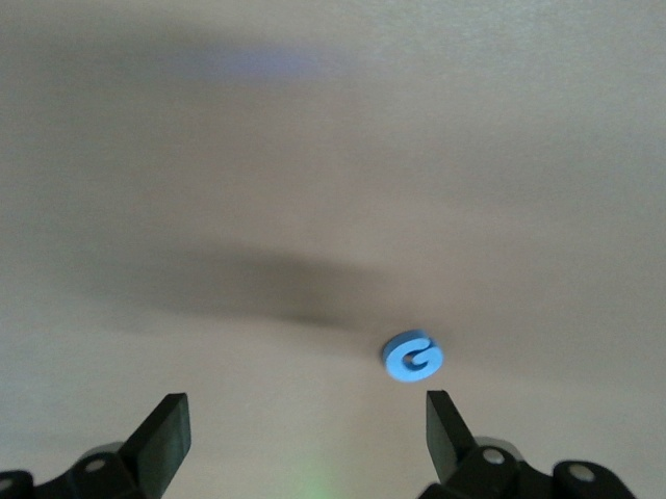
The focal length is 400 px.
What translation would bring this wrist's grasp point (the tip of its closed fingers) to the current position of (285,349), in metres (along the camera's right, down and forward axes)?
(-0.018, -0.003, 0.067)

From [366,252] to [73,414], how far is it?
21.0 cm

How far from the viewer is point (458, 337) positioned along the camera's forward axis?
0.234 m

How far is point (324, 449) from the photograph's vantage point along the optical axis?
27.9cm

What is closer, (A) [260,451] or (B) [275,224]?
(B) [275,224]

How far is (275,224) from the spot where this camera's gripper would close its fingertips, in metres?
0.080

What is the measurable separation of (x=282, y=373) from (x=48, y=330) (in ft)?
0.424

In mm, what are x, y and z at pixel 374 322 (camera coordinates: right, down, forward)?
(22, 40, 225)

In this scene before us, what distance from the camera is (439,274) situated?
211mm

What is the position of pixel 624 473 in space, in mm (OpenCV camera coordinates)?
(228, 175, 314)

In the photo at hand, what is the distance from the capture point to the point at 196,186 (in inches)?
7.11

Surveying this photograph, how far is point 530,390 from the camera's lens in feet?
0.854

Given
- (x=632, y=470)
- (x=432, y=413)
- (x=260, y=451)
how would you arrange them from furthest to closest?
(x=632, y=470) > (x=260, y=451) > (x=432, y=413)

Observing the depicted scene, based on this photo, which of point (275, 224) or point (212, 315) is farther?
point (212, 315)

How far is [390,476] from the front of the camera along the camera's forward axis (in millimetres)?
300

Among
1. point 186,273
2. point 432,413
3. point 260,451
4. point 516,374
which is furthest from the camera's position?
point 260,451

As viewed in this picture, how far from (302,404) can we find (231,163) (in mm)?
159

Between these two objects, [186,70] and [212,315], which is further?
[212,315]

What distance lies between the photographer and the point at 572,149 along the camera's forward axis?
181mm

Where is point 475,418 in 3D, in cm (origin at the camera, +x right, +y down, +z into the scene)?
(9.5, 11.3, 27.1)

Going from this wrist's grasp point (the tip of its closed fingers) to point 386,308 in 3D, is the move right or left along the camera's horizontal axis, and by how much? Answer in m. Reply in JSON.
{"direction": "right", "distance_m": 0.039}

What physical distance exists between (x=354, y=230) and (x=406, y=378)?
0.100 meters

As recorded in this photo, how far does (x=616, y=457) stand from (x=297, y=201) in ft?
1.035

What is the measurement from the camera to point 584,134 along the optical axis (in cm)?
17.8

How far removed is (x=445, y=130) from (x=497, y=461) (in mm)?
129

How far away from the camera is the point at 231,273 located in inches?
8.03

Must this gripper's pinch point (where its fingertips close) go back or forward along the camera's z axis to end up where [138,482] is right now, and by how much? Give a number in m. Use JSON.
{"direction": "back", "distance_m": 0.052}
